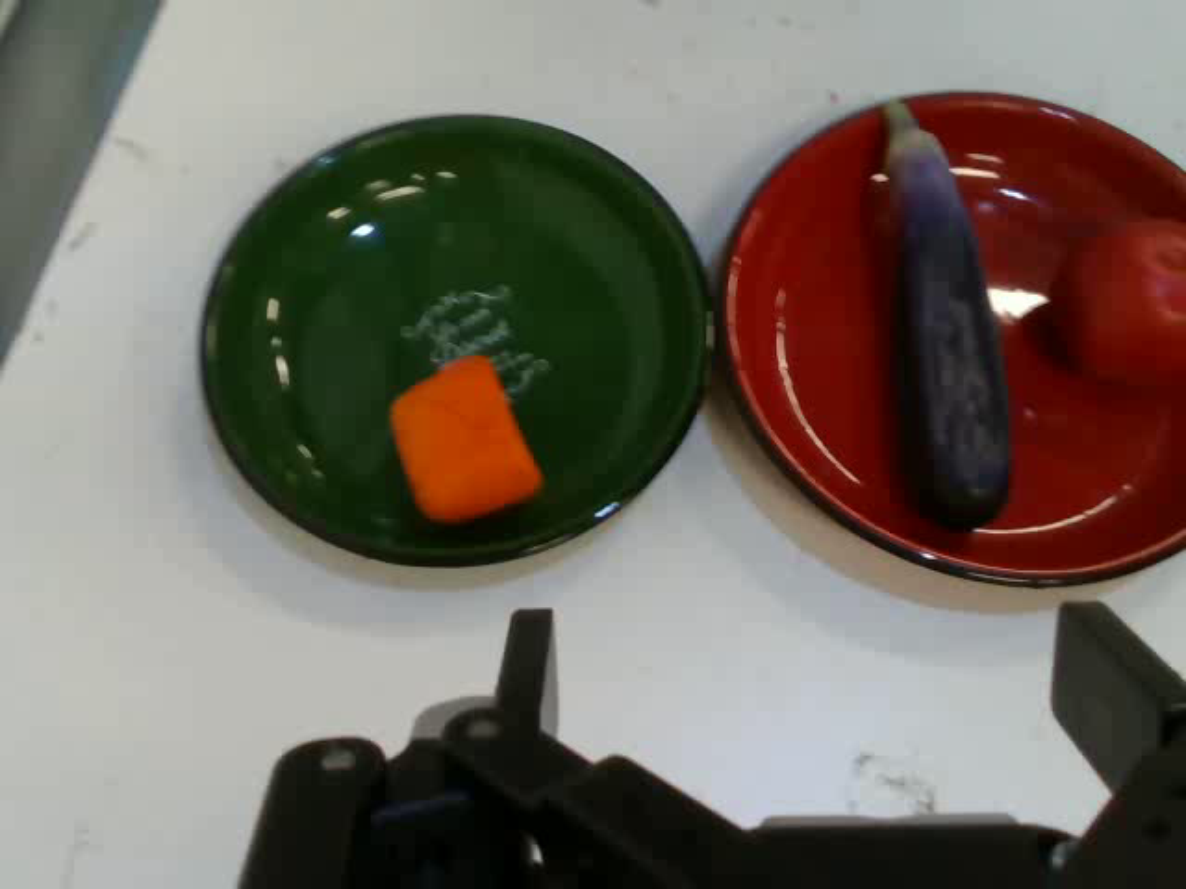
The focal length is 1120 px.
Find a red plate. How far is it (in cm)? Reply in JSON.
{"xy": [816, 480], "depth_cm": 46.6}
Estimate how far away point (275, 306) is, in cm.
51.0
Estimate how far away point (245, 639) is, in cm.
46.7
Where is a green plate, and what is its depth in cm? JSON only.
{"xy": [297, 426], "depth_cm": 49.2}
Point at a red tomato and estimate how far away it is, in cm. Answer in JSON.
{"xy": [1127, 297], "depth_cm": 47.7}
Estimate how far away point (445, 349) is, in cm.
51.5
